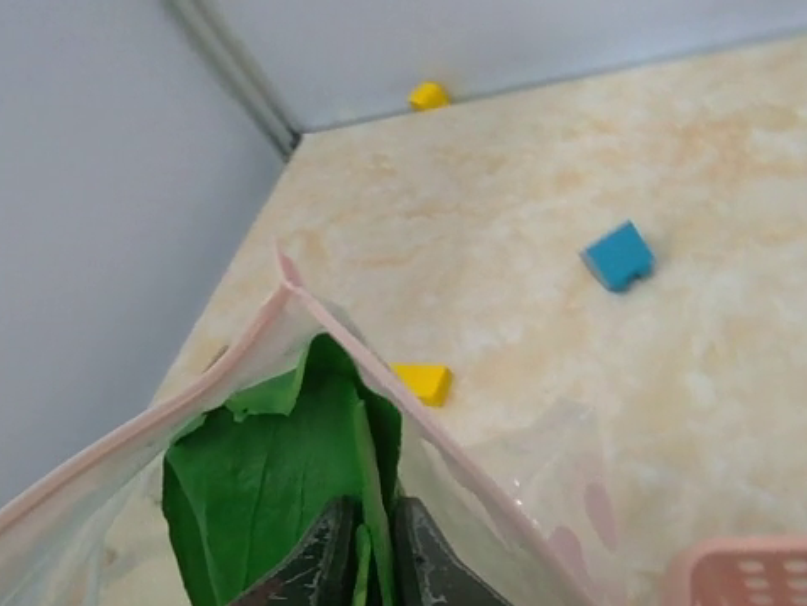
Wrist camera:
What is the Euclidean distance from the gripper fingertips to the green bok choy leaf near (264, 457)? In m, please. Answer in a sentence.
The gap from the gripper tips to the green bok choy leaf near (264, 457) is around 0.027 m.

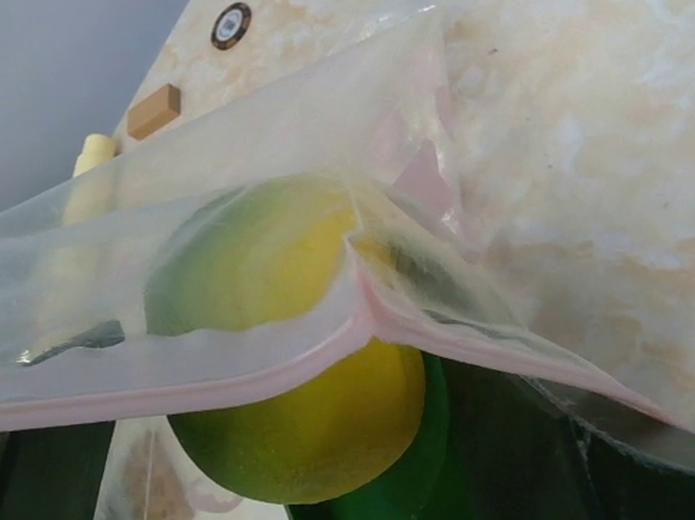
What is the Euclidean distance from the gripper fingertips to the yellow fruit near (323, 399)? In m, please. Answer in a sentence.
The gap from the gripper tips to the yellow fruit near (323, 399) is around 0.045 m.

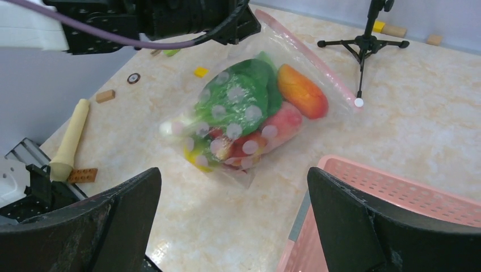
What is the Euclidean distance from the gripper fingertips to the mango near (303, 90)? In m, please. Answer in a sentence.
The gap from the gripper tips to the mango near (303, 90) is around 0.292 m.

